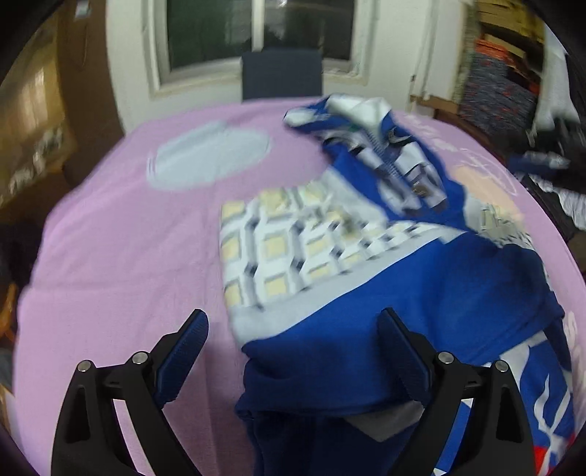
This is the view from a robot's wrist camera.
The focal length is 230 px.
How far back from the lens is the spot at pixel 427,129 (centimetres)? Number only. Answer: 38.9
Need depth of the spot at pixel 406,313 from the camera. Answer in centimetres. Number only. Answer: 11.2
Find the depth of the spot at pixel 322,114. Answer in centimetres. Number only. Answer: 28.1
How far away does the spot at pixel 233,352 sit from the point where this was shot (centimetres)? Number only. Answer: 11.5
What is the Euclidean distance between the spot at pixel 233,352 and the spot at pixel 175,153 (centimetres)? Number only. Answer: 25.0
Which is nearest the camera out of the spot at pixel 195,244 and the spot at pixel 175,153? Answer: spot at pixel 195,244
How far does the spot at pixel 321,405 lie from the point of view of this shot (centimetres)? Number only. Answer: 7.9
